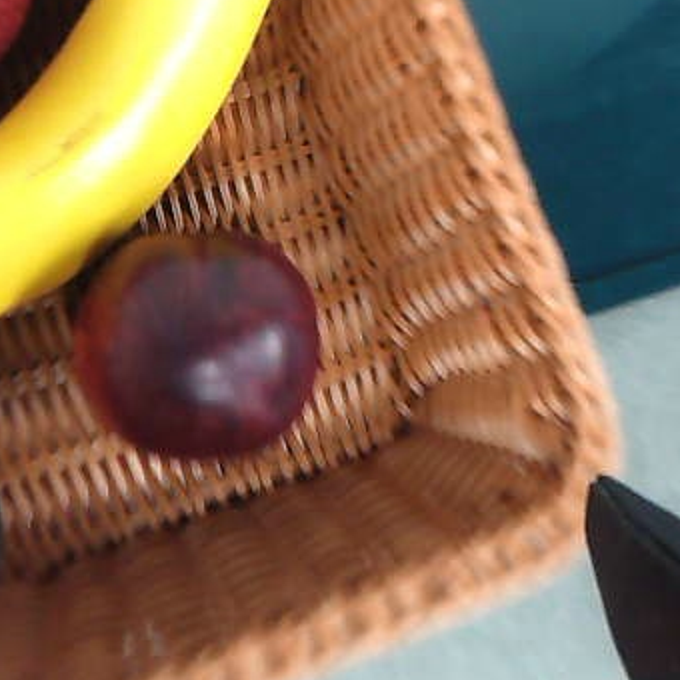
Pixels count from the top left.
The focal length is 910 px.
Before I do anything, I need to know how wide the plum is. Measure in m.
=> 0.059m
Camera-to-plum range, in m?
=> 0.203m
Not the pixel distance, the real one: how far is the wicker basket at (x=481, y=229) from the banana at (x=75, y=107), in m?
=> 0.108m
